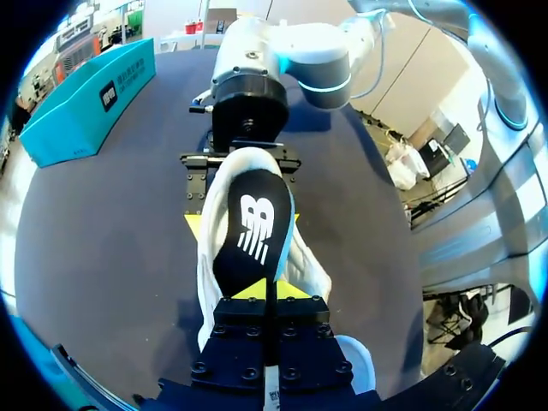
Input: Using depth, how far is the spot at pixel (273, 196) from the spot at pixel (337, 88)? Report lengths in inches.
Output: ~9.8 inches
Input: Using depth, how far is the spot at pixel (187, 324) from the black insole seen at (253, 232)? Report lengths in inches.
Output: ~5.9 inches
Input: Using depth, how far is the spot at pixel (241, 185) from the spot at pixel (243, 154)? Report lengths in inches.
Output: ~0.9 inches
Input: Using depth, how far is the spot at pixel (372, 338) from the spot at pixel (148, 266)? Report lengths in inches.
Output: ~13.0 inches
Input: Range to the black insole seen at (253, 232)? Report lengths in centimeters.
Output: ~11.9 centimeters
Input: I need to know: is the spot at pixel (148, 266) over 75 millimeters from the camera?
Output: yes
